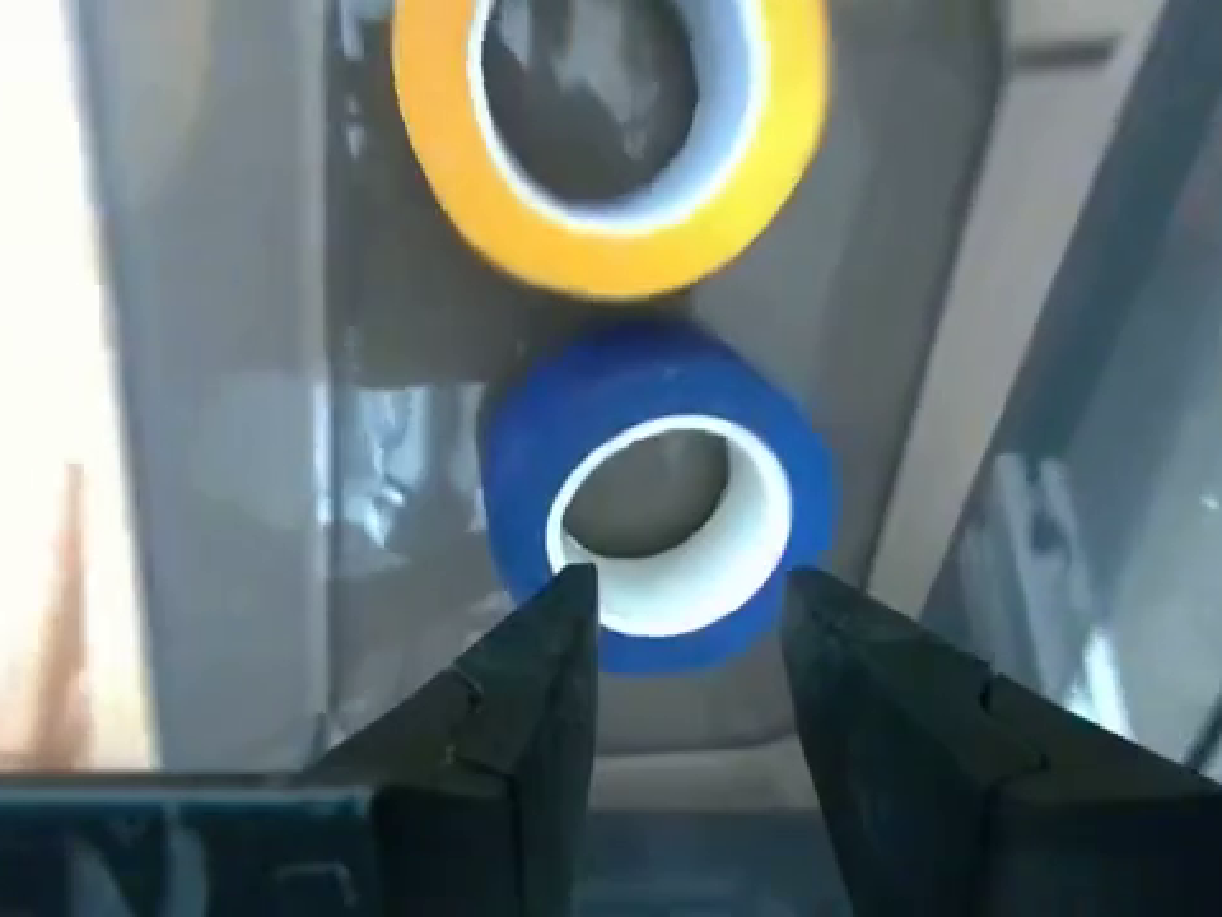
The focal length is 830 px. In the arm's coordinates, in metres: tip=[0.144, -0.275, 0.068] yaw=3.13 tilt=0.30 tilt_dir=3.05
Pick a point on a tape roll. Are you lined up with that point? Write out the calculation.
Tape roll: pixel (617, 250)
Spot straight below the gripper: (562, 439)
Offset right in the picture ≈ 0.001 m
Offset up in the picture ≈ 0.043 m
Picture right, in the arm's axes = (cos(yaw), sin(yaw)) = (cos(3.13), sin(3.13)) = (-1.000, 0.012)
Picture up, in the arm's axes = (-sin(yaw), cos(yaw)) = (-0.012, -1.000)
Move = offset right · picture right + offset up · picture up = 0.001 · (-1.000, 0.012) + 0.043 · (-0.012, -1.000) = (-0.002, -0.043) m
Goal = tip + move = (0.144, -0.275) + (-0.002, -0.043) = (0.142, -0.318) m
Distance to move = √((-0.002)² + (-0.043)²) = 0.043 m
Lined up (within 0.02 m)? 0.043 ≥ 0.02, so no
